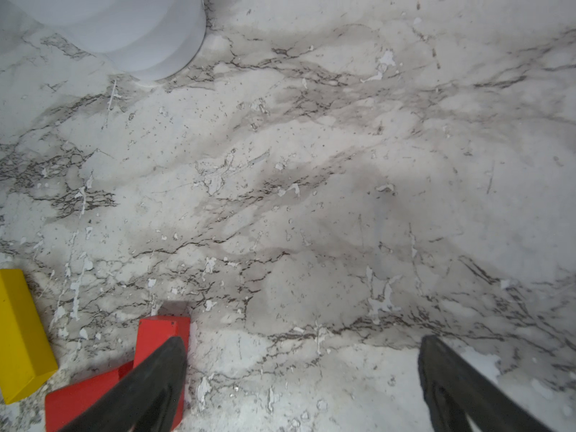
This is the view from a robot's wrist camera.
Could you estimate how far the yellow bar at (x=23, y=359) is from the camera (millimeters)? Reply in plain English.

Around 171 mm.

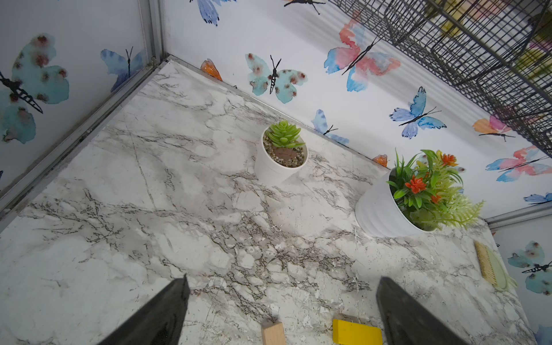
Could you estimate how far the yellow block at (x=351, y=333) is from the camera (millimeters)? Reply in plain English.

Around 316 mm.

